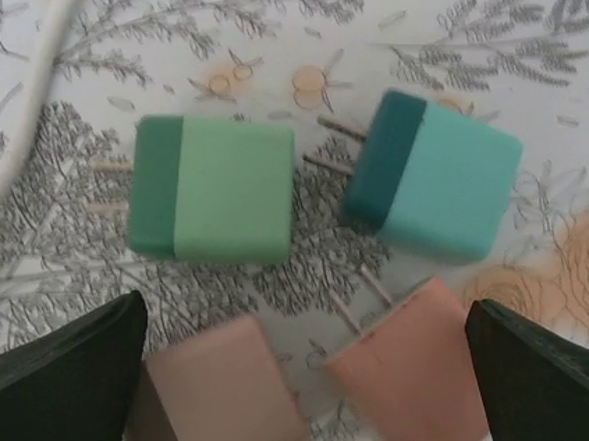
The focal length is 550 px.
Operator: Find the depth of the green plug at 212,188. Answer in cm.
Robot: around 15.3 centimetres
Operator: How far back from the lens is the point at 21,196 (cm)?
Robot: around 18.0 centimetres
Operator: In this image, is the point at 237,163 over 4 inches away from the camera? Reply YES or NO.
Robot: YES
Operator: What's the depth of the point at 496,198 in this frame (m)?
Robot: around 0.155 metres
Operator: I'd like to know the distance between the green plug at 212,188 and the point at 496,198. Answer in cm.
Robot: around 8.1 centimetres
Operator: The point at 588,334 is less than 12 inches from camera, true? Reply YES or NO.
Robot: YES
